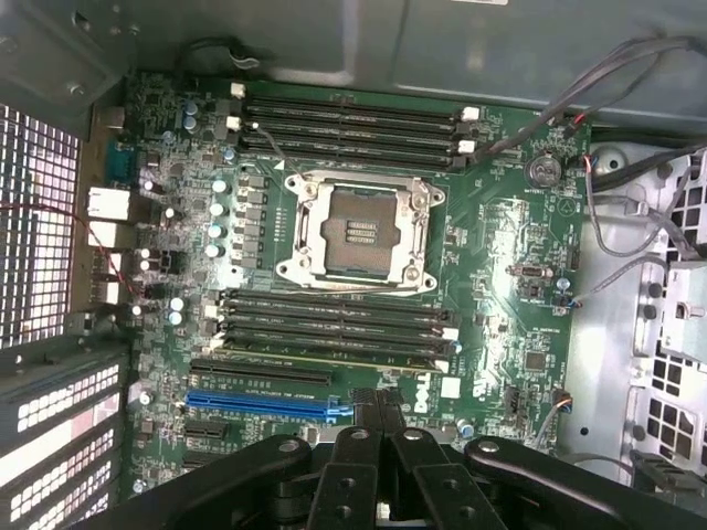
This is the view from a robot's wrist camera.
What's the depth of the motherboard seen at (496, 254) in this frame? Roughly 28.2 cm
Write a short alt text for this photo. A gripper above a green circuit board inside an open computer case.
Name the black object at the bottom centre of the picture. A robotic gripper
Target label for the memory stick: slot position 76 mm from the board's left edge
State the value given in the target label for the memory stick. 76 mm
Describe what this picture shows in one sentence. A black robotic gripper reaches in from the bottom of the view over a green Dell motherboard with a silver processor socket, inside an open metal computer case.
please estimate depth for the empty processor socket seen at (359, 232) Roughly 27.8 cm
